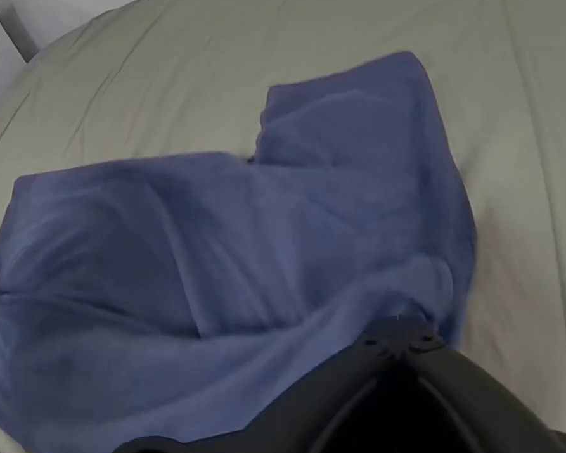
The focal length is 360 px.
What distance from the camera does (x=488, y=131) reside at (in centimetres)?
24.1

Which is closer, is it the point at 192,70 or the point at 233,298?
the point at 233,298

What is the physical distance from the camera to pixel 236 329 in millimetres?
244

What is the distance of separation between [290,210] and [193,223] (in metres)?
0.081

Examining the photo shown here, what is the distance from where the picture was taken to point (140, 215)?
29.2 centimetres

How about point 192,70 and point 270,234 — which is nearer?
point 270,234

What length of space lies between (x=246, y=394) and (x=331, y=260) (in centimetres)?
10.1

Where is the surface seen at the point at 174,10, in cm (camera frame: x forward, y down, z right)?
(68.1, -44.3, -26.7)

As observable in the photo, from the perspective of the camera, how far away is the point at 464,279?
7.49 inches

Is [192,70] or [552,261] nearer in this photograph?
[552,261]

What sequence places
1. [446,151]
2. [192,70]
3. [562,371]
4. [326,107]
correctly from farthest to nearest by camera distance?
[192,70] > [326,107] > [446,151] > [562,371]

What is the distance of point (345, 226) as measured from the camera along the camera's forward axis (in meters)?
0.233

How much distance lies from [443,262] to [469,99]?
0.163 metres

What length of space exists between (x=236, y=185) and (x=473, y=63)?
0.803 ft

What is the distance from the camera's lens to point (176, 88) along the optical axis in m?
0.453

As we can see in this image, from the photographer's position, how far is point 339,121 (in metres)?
0.279

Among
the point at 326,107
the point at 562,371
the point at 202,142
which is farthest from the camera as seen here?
the point at 202,142

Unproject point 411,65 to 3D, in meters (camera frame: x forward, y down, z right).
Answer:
(0.290, -0.147, 0.112)

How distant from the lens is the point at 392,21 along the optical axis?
36.3 centimetres

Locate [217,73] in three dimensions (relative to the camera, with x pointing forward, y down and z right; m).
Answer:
(0.432, -0.187, -0.092)

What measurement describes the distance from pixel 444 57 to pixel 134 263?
1.114 ft

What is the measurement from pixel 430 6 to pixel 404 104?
205 mm

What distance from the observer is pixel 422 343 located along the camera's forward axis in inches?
3.52
